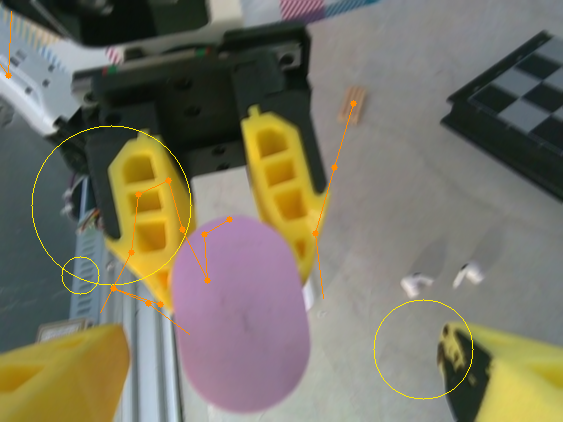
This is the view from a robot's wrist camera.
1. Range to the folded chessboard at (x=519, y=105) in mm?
411 mm.
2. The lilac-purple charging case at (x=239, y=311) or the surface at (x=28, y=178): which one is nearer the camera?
The lilac-purple charging case at (x=239, y=311).
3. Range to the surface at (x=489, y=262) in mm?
366 mm.
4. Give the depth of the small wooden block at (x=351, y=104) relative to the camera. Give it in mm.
498 mm.
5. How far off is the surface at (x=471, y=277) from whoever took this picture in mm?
356 mm.
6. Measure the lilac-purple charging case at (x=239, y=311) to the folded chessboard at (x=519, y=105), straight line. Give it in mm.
458 mm.
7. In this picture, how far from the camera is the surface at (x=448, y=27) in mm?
567 mm.
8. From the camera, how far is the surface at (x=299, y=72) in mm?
153 mm.
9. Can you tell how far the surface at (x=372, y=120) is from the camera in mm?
495 mm.
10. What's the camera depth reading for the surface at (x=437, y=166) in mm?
437 mm.
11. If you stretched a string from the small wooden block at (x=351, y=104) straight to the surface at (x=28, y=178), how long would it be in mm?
533 mm.
